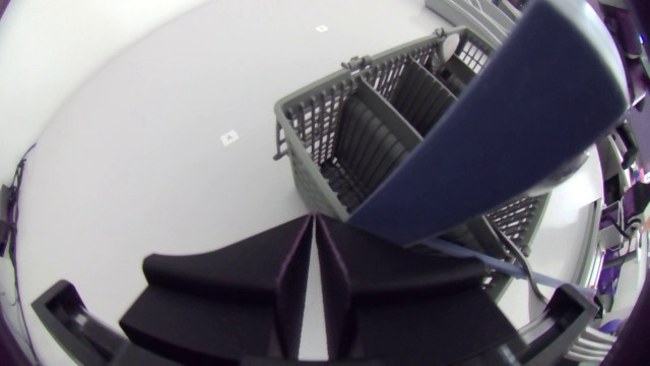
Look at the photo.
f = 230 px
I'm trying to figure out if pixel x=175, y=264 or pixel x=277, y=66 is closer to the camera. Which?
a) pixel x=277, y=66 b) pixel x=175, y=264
b
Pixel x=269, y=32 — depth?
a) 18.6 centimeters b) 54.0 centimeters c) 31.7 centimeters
c
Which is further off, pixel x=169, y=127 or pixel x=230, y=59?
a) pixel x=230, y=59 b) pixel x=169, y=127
a
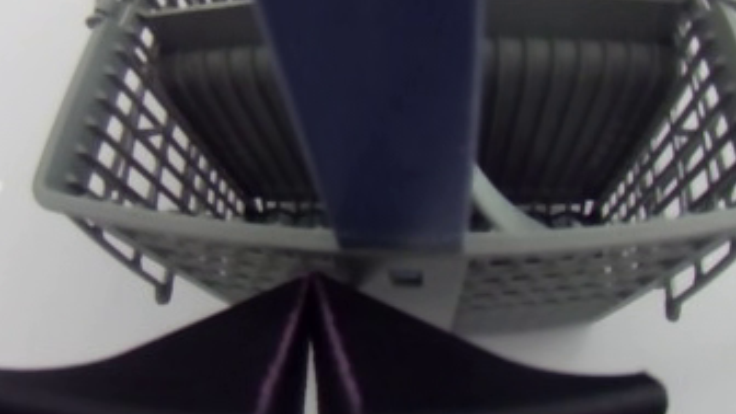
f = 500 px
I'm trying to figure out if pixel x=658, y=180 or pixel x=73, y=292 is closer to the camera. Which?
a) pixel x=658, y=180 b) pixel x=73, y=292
a
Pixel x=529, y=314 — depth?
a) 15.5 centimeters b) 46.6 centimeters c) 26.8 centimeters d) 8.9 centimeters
a
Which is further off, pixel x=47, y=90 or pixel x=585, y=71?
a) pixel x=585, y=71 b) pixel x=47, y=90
b
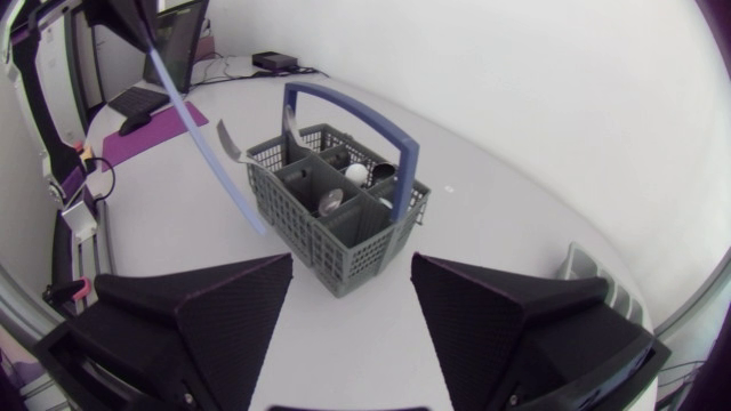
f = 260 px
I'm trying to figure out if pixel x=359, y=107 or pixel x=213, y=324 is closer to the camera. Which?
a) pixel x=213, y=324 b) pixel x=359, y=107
a
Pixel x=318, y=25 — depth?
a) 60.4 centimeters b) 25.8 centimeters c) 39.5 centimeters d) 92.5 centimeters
d
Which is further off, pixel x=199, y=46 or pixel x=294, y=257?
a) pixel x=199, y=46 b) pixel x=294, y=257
a
